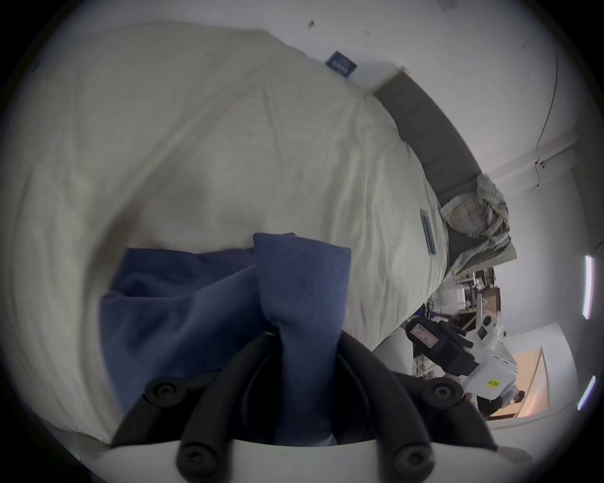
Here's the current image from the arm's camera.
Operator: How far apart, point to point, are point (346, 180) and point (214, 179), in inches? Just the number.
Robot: 8.9
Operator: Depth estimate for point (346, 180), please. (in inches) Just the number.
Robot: 12.2
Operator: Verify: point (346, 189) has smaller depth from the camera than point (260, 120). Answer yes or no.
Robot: no
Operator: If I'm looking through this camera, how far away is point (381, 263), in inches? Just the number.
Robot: 12.0
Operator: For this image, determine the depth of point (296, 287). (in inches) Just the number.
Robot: 3.1
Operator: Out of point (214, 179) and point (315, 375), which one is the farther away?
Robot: point (214, 179)
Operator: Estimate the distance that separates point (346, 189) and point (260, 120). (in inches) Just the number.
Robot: 7.3
